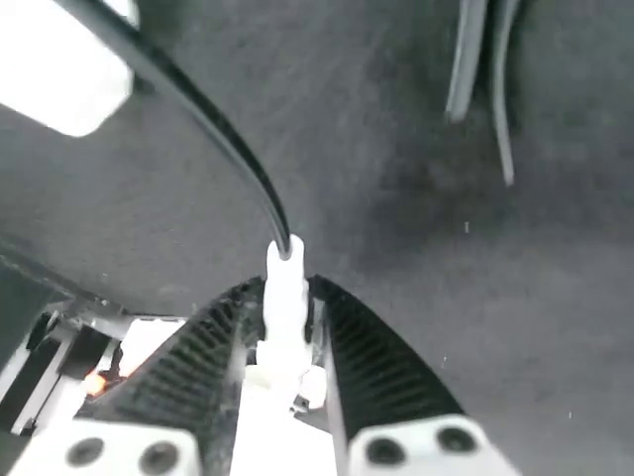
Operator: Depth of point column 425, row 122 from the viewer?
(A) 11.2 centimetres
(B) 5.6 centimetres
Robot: A
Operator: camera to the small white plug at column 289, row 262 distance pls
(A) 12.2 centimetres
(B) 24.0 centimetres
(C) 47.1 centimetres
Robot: A
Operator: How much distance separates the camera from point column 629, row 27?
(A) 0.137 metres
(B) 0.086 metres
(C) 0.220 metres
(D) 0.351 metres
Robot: B
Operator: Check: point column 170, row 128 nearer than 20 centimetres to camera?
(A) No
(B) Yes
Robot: B
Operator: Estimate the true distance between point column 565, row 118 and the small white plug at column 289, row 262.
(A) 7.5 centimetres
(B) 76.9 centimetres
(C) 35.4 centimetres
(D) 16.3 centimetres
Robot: A
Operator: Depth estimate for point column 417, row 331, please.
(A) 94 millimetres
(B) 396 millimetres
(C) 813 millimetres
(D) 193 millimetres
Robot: D
